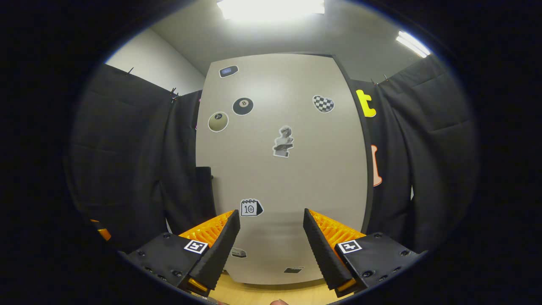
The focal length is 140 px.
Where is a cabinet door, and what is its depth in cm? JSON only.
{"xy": [282, 169], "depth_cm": 24.3}
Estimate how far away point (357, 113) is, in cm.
23.2
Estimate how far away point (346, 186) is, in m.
0.229
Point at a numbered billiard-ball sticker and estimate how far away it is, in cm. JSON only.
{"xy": [242, 106], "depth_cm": 26.0}
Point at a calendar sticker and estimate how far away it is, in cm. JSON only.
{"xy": [250, 207], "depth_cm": 24.5}
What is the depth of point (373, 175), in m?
0.229
